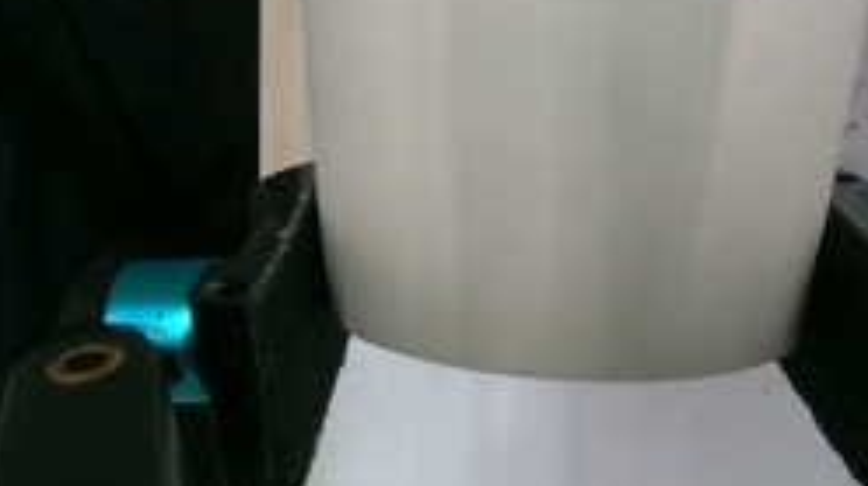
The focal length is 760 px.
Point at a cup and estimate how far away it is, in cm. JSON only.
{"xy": [565, 99], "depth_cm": 5.7}
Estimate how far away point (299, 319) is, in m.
0.073
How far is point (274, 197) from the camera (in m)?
0.082
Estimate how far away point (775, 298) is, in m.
0.067
